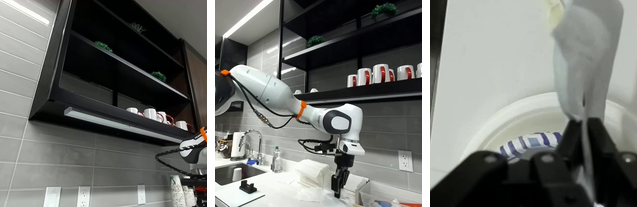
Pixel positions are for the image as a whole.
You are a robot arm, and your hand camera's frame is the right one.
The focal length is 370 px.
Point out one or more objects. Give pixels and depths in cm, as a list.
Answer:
- worktop (493, 24): 35.8 cm
- white dish (493, 125): 35.4 cm

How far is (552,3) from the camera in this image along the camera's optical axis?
0.353 meters

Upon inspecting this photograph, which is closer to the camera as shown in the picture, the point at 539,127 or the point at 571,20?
the point at 571,20

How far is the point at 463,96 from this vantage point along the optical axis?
37.0cm

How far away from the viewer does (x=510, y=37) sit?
360 mm

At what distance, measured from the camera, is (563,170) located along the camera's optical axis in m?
0.119

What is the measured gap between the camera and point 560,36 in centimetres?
15.7

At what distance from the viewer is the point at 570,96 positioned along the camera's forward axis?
165 millimetres

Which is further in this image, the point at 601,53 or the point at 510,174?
the point at 601,53

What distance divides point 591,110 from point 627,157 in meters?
0.044

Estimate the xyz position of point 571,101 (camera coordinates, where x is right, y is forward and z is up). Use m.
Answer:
(0.016, 0.166, 0.001)

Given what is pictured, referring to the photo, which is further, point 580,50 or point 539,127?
point 539,127

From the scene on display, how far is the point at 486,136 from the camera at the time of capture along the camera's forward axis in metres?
0.355

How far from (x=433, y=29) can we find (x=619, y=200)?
1.144 m

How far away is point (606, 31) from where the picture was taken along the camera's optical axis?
165mm

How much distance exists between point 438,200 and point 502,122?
0.249 metres

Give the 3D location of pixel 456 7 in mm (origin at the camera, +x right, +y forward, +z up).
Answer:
(-74, 357, 93)

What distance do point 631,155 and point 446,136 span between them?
274 mm
